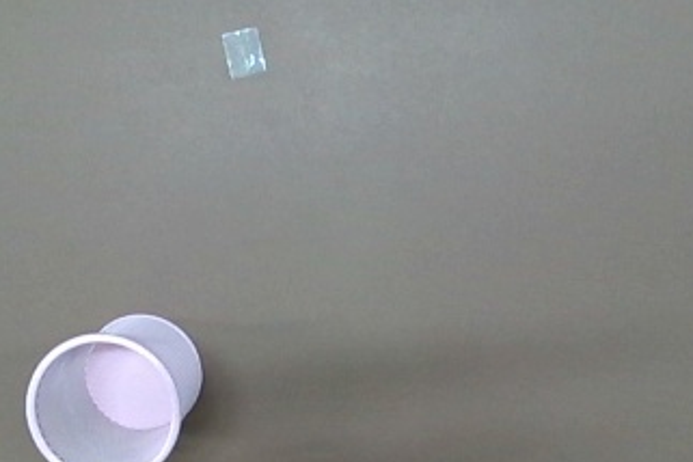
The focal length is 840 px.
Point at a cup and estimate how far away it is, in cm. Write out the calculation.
Pixel: (115, 391)
Edge pixels: (33, 440), (202, 366)
Size in pixels = sqrt((202 - 33)^2 + (440 - 366)^2) = 184 px
Physical size ≈ 11.9 cm
Depth = focal length * physical size / size in pixels = 840 * 11.9 / 184 = 54.3 cm
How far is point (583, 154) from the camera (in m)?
0.54
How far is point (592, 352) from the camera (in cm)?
55.9
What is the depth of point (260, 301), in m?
0.56
